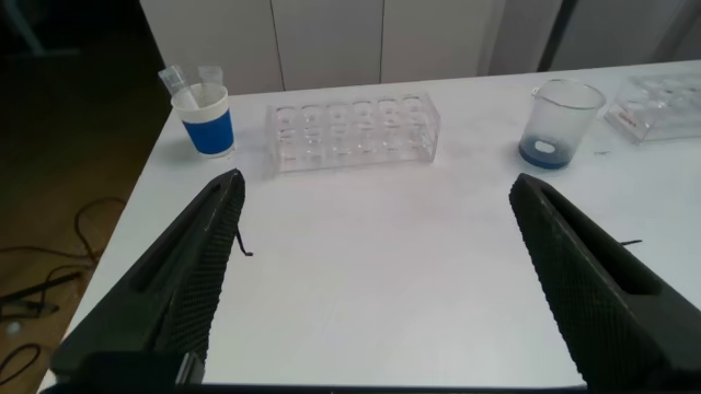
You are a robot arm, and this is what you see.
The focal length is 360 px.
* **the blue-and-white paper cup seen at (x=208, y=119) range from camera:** 49.4 centimeters
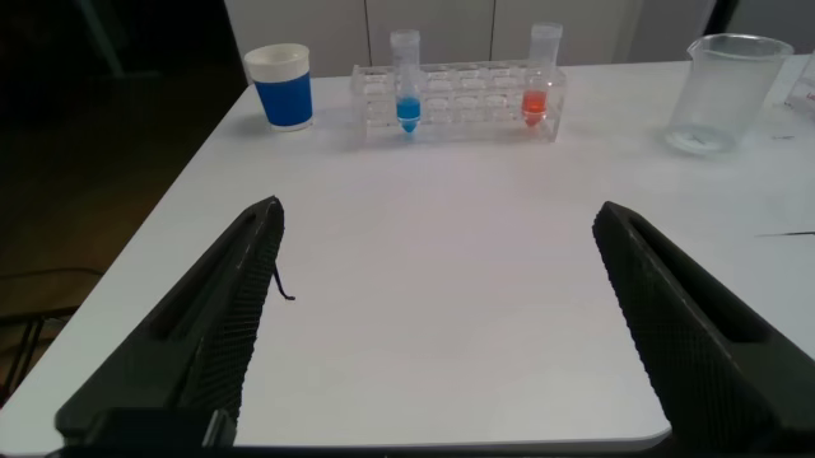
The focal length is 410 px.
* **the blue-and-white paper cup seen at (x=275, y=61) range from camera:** 51.9 centimeters
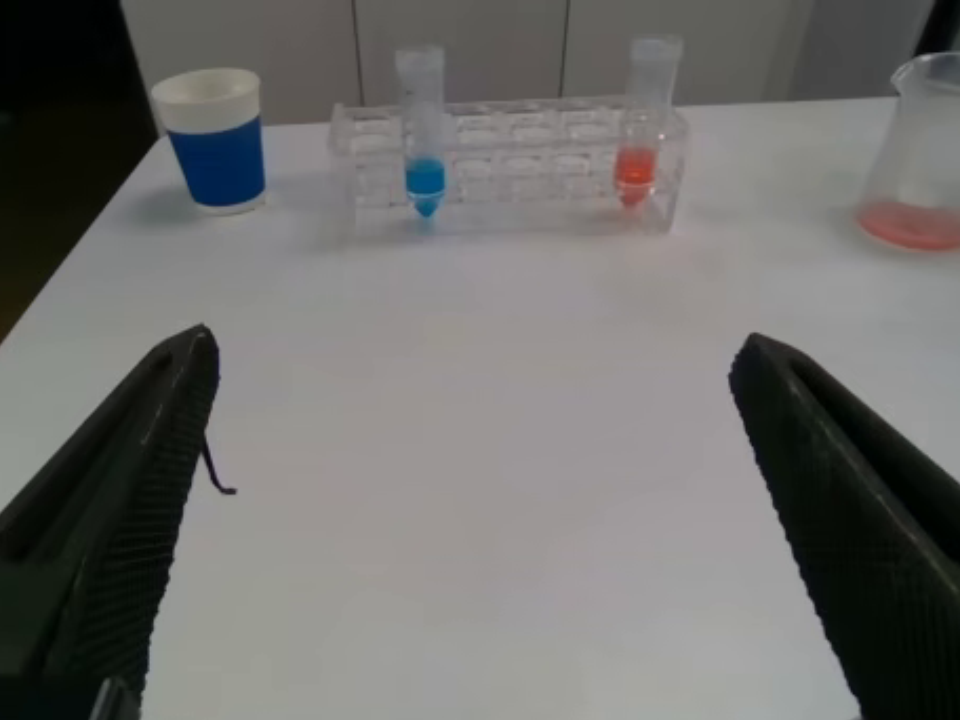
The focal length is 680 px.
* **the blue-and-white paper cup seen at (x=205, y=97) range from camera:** 51.3 centimeters
